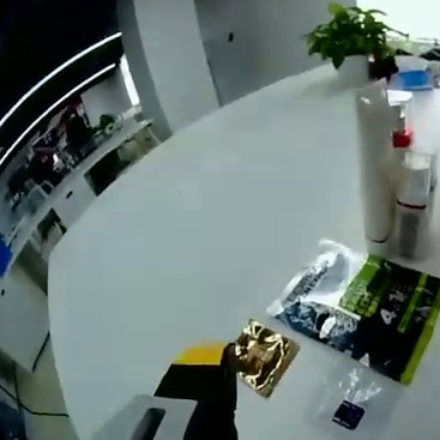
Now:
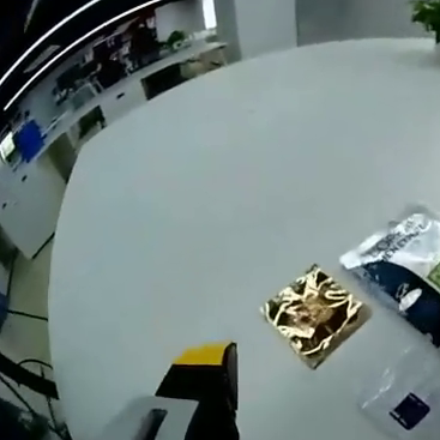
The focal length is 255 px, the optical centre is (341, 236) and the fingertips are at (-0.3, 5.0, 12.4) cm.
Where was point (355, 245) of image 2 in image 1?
[277, 294]
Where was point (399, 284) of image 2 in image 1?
[316, 317]
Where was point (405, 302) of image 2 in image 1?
[324, 330]
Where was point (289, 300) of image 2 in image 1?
[238, 351]
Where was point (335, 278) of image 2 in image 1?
[267, 326]
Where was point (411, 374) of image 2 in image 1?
[342, 386]
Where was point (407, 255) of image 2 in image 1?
[318, 292]
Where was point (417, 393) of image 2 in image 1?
[350, 400]
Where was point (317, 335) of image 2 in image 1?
[263, 372]
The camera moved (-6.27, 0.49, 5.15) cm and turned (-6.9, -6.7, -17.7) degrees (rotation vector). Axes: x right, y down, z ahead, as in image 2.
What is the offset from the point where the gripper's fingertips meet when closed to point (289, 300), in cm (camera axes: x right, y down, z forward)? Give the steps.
Same point in image 1: (238, 351)
Lens distortion: too large to triangulate
Estimated depth ~ 19.7 cm
Right of the camera ~ -4.2 cm
Down from the camera ~ 5.1 cm
From the fingertips = (right, down, depth) - fingertips = (-4.2, 5.1, 19.7) - (-0.3, 5.0, 12.4) = (-3.9, 0.1, 7.3) cm
Would the fingertips close on that exact spot? no
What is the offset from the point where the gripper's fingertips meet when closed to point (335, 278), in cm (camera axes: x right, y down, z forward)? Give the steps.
Same point in image 1: (267, 326)
Lens distortion: too large to triangulate
Estimated depth ~ 20.9 cm
Right of the camera = (x - centre x) * depth / focal length = (335 - 341) * 20.9 / 255 = -0.5 cm
Down from the camera = (y - centre y) * depth / focal length = (278 - 236) * 20.9 / 255 = 3.4 cm
From the fingertips = (right, down, depth) - fingertips = (-0.5, 3.4, 20.9) - (-0.3, 5.0, 12.4) = (-0.2, -1.6, 8.5) cm
Would the fingertips close on that exact spot? no
